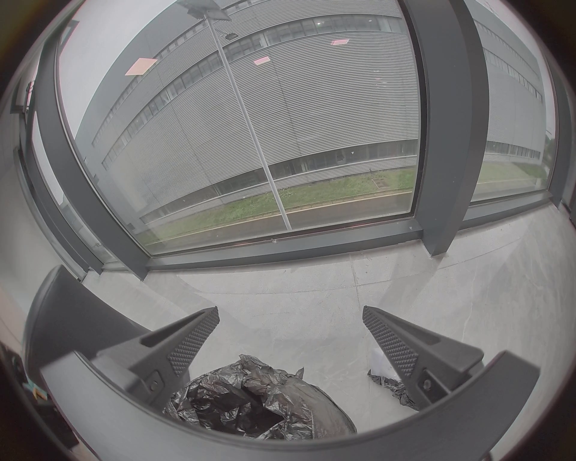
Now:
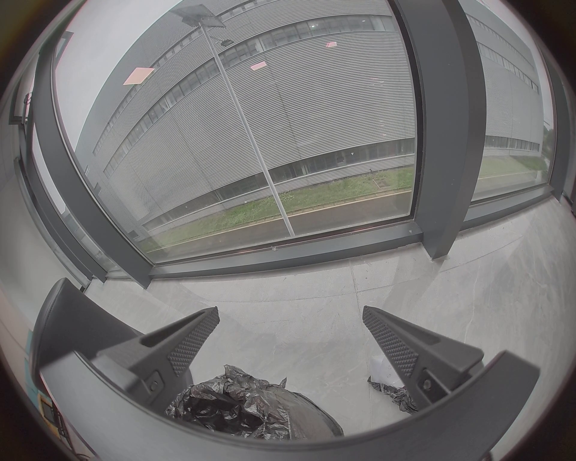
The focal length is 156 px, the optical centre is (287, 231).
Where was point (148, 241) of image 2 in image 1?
[146, 233]
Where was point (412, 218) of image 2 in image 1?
[412, 215]
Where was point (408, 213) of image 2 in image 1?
[408, 211]
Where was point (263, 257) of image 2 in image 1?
[263, 249]
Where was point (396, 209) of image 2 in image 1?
[396, 206]
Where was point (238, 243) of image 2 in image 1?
[238, 235]
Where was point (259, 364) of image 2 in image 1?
[258, 357]
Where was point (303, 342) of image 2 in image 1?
[303, 334]
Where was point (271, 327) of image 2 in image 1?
[270, 320]
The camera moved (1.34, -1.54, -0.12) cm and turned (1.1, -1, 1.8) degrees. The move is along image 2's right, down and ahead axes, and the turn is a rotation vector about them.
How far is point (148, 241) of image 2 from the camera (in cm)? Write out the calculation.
Same point in image 1: (146, 233)
Lens distortion: too large to triangulate
Depth ≈ 66.3 cm
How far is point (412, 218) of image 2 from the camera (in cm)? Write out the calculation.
Same point in image 1: (412, 215)
Lens distortion: too large to triangulate
Depth ≈ 42.6 cm
